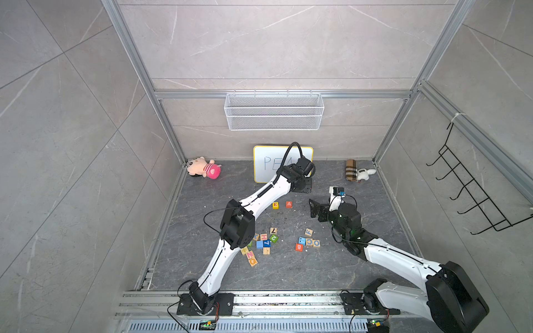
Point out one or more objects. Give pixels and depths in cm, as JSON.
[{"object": "black wire hook rack", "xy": [498, 220], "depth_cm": 59.5}, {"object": "green 2 block", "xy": [273, 238], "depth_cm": 90.6}, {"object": "white wire mesh basket", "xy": [243, 115], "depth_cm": 95.5}, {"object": "pink striped plush pig", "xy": [196, 166], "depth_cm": 110.0}, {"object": "plaid white plush toy", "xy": [352, 174], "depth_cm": 111.9}, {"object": "orange wooden block", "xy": [253, 261], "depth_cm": 84.2}]
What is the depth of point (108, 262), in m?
0.699
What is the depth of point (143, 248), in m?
0.904
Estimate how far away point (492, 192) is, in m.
0.632
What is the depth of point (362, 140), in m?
1.166
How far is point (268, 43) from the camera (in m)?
0.785
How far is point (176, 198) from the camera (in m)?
1.083
